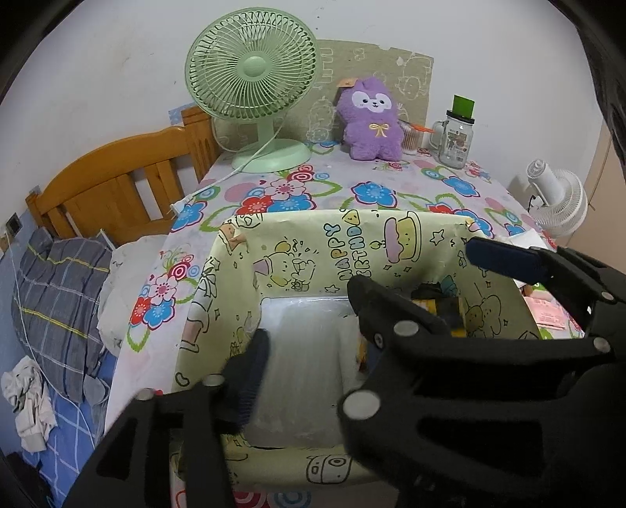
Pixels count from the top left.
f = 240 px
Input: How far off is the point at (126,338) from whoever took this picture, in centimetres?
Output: Maybe 19.5 cm.
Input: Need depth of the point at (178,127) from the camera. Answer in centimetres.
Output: 44.8 cm or so.
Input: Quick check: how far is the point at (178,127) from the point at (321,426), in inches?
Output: Just about 25.9 in.
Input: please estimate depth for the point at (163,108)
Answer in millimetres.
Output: 418 mm, roughly.
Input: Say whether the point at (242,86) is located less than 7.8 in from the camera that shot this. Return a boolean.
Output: False
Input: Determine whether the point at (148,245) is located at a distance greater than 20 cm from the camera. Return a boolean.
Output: True
